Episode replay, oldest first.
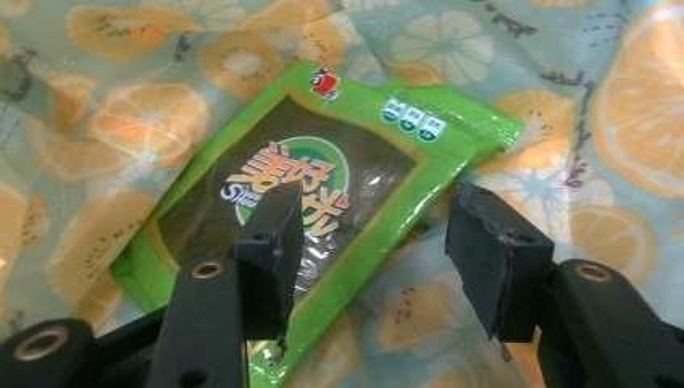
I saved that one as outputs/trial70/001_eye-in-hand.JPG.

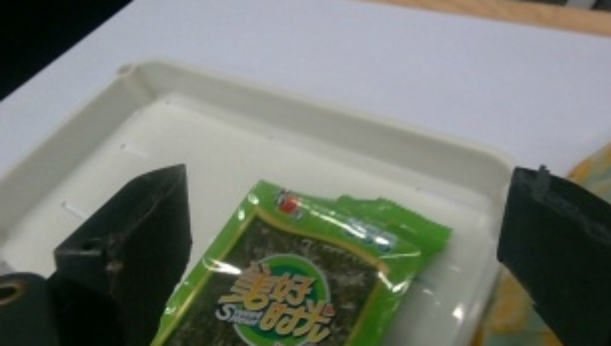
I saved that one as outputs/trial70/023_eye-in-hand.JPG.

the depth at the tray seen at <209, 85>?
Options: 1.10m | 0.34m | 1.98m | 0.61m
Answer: 0.34m
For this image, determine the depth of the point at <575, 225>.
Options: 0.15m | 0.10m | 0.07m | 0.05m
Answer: 0.07m
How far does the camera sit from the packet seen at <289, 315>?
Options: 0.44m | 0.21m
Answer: 0.21m
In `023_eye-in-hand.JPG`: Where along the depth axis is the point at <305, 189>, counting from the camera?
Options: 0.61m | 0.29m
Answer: 0.29m
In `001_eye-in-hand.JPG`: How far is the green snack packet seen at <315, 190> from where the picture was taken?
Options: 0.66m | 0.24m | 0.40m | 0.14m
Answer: 0.14m
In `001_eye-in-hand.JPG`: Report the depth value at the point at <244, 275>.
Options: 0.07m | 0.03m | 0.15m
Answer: 0.07m
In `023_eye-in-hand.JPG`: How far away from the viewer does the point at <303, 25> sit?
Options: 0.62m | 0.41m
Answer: 0.41m
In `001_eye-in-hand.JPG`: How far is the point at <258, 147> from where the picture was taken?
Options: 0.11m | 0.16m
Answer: 0.16m
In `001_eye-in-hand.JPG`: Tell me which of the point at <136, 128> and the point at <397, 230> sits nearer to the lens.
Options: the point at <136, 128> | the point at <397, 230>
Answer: the point at <397, 230>
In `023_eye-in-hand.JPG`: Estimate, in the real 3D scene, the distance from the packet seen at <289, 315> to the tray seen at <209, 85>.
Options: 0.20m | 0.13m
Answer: 0.20m
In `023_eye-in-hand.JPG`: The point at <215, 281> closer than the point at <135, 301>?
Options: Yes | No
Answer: No
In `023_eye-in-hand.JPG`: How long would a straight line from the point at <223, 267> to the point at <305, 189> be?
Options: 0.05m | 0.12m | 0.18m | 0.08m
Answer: 0.08m
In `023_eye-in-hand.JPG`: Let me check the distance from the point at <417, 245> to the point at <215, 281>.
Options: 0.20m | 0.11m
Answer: 0.11m
